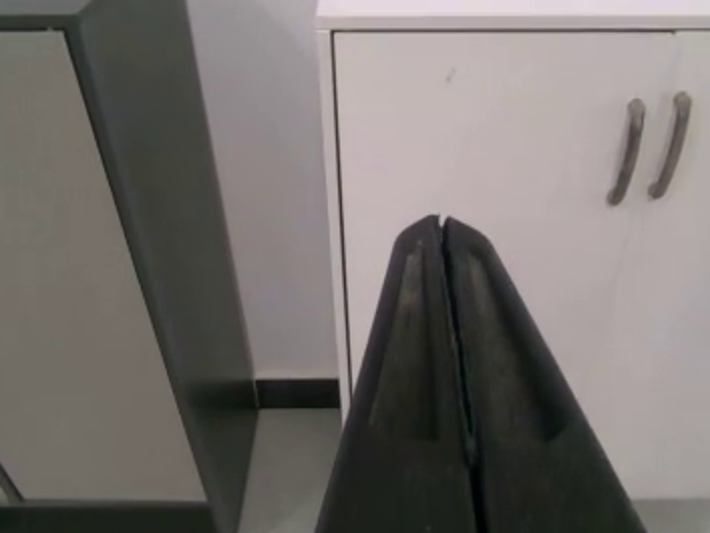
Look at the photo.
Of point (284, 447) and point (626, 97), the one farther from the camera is point (284, 447).
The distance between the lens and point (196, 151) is 30.7in.
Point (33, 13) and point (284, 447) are 31.5in apart.
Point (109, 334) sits 26.6in from the camera.
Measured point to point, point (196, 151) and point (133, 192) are 8.3in apart.
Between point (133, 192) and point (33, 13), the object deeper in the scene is point (133, 192).
